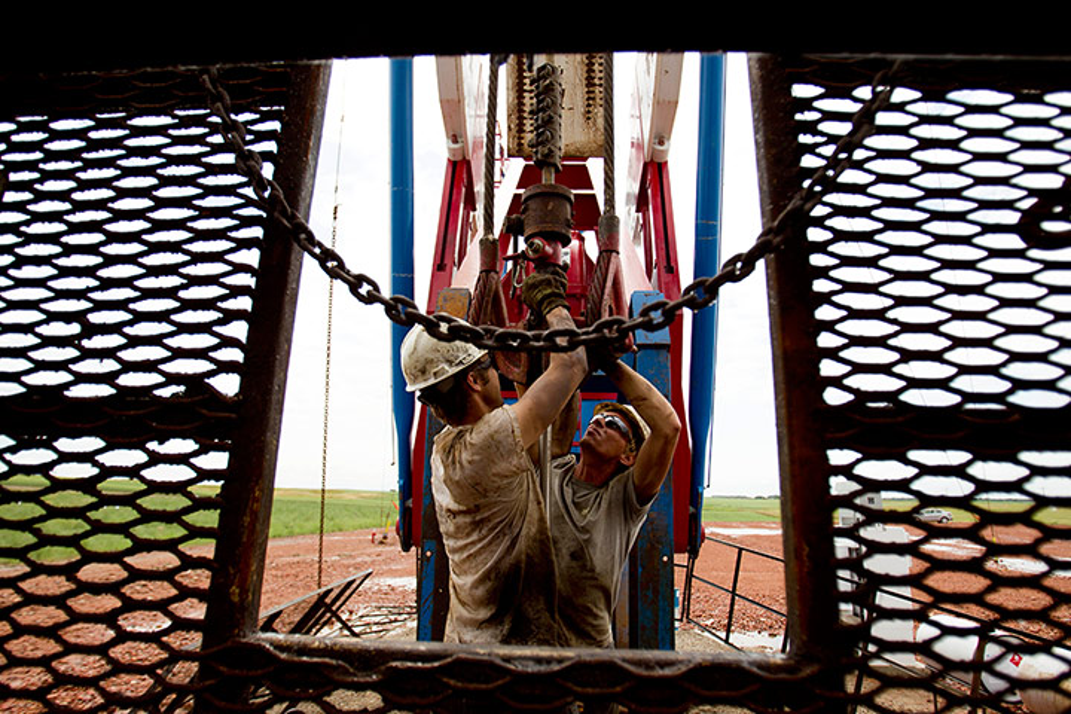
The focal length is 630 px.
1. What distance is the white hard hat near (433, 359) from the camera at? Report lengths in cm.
194.0cm.
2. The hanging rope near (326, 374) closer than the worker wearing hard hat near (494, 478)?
No.
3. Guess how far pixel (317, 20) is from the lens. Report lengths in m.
1.012m.
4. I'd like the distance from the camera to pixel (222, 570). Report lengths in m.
1.482m.
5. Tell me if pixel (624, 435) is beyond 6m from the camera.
No.
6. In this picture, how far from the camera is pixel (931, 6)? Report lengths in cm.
98.0cm.
